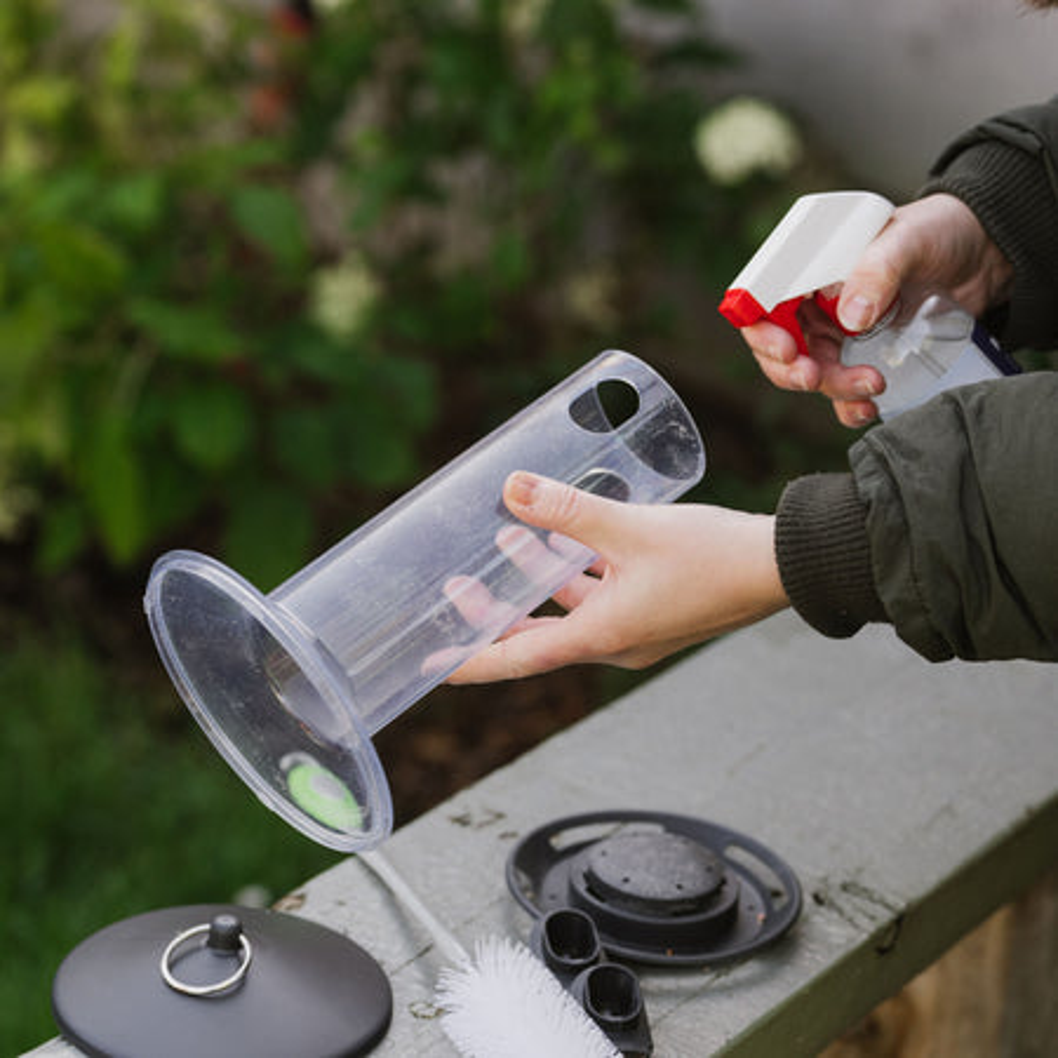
Along its longest axis, the black feeder lid seen at 659,885 measures 140 mm.
End to end, the ribbed knit cuff seen at 826,556 spans about 73 mm.
Edge to edge, the spray bottle spans 85 mm.
In this photo, of the ribbed knit cuff seen at 826,556 and the spray bottle, the one closer to the camera is the ribbed knit cuff.
The depth at the black feeder lid seen at 659,885 is 1018 mm.
